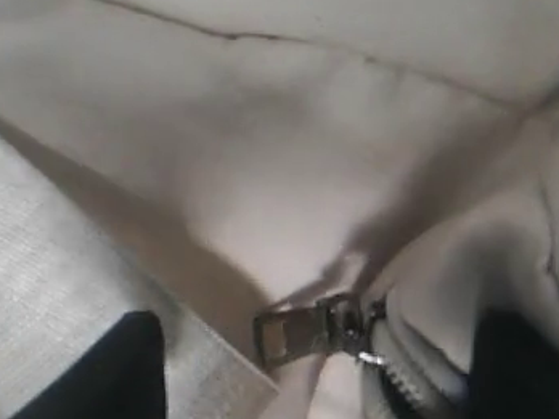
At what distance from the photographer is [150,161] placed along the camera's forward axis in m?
0.126

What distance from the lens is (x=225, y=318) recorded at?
0.429 ft

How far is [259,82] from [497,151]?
0.038 meters

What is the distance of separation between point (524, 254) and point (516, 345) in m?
0.013

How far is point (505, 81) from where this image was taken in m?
0.115

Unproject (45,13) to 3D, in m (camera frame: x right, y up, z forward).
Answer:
(-0.036, 0.030, 0.121)

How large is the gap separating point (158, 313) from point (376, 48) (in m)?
0.053

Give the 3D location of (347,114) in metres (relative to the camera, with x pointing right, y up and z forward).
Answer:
(0.010, 0.015, 0.120)

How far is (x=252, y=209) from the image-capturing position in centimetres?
12.6

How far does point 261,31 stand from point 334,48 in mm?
12

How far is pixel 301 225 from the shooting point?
4.95 inches

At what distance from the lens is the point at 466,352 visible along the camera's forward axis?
4.40 inches

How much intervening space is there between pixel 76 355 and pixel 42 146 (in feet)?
0.107

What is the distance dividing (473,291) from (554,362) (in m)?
0.015

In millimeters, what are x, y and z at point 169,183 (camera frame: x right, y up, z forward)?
(-18, 4, 127)

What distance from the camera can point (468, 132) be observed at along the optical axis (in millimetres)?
118

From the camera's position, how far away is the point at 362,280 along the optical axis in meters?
0.127

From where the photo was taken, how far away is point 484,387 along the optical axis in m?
0.109
